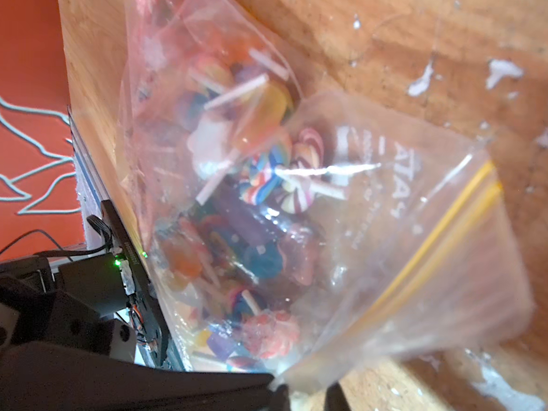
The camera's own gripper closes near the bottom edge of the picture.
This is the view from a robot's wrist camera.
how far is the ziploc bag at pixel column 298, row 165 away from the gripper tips Something like 6.9 cm.
